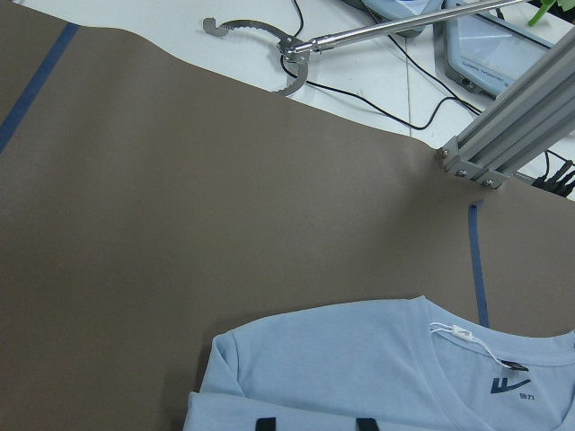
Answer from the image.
The camera sees the point at 252,111 at a depth of 37.8 cm.
The camera sees the point at 520,151 at a depth of 38.4 cm.
The camera sees the point at 233,154 at a depth of 34.8 cm.
The camera sees the point at 541,327 at a depth of 37.3 cm.
The camera sees the point at 6,312 at a depth of 24.1 cm.
The camera sees the point at 411,128 at a depth of 60.9 cm.
